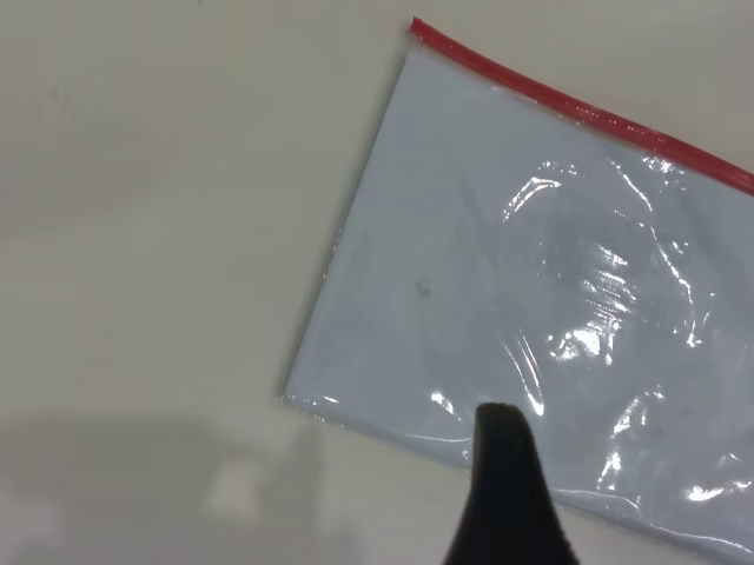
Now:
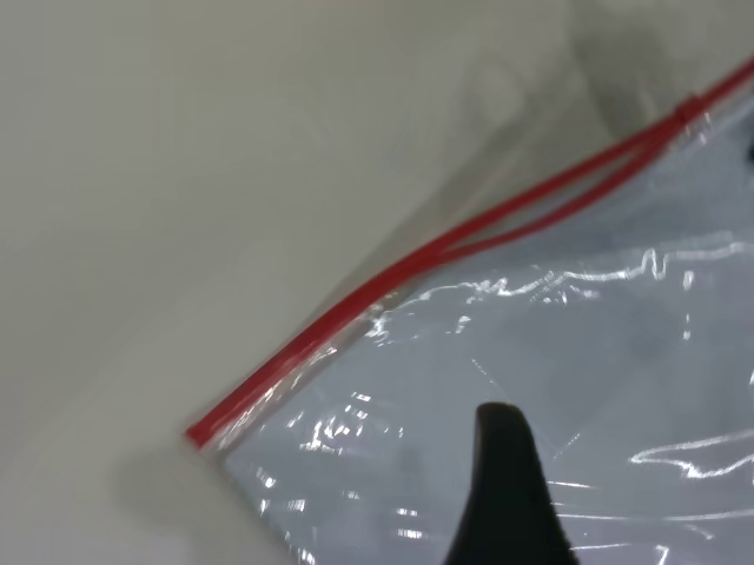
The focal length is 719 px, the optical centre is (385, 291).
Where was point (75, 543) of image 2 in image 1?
[213, 388]
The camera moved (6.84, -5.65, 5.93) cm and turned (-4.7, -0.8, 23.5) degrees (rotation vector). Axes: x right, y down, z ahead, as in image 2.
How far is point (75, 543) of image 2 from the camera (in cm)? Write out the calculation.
In image 1: (213, 388)
Lens distortion: small
With the camera's turn undone = (213, 388) rotated by (4.7, 0.8, -23.5) degrees = (265, 387)
Shift in x = 265 - 75 = 190 px
Pixels from centre = 265 - 385 = -120 px
Depth = (focal length * move right - pixels from centre * move ahead) / shift = (719 * 6.84 - (-120) * 5.93) / 190 = (4917.96 - (-711.6)) / 190 = 5629.56 / 190 = 29.6 cm
